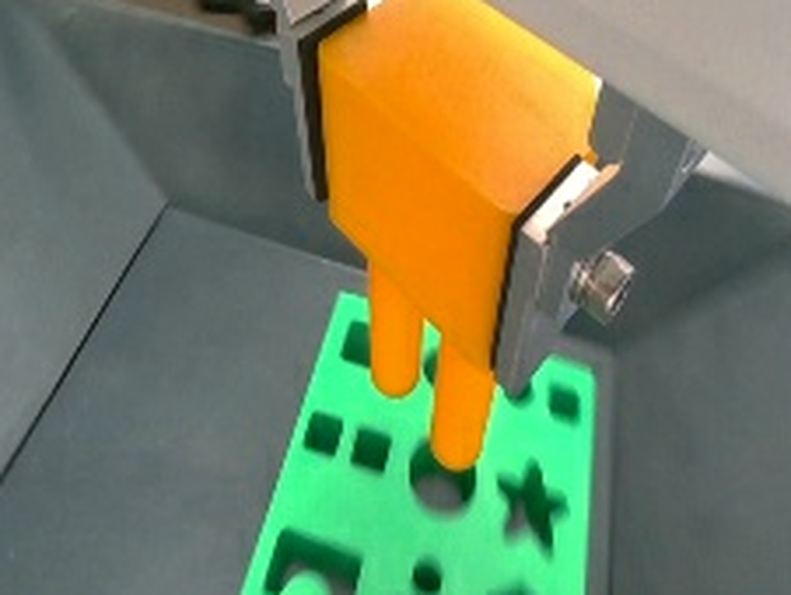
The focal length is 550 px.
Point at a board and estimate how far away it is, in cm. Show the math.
Location: (344, 547)
Edge pixels: (283, 469), (585, 569)
Apparent span = sqrt((585 - 283)**2 + (569 - 469)**2) = 318 px
True span ~ 22.8 cm
Depth = focal length * true span / apparent span = 550 * 22.8 / 318 = 39.4 cm
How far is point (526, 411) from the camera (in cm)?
44.8
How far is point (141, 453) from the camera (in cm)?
46.8
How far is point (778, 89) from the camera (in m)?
0.060
